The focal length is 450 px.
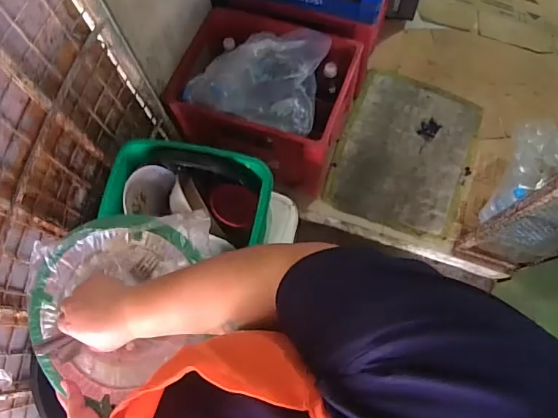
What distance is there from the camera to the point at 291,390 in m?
0.242

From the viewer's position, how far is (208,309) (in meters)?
0.408

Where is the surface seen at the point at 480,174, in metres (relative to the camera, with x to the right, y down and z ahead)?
(0.595, -0.111, 1.248)

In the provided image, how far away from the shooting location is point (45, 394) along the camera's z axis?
0.609 meters

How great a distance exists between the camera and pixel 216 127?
102.8 cm

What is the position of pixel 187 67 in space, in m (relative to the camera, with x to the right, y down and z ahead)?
(-0.231, -0.350, 1.062)

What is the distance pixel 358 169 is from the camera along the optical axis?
126.0cm

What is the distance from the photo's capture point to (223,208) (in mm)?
742

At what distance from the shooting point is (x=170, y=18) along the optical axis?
2.909 ft

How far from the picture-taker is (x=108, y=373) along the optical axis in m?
0.504

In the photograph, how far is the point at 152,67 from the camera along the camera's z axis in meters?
0.893
